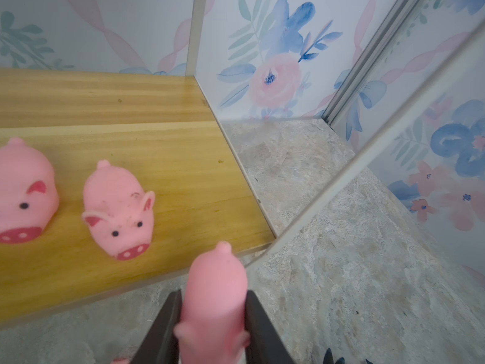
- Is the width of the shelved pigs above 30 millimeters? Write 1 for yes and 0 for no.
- 1
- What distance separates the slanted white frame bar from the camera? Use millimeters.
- roughly 76 millimeters
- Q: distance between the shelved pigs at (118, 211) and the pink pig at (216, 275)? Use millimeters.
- roughly 54 millimeters
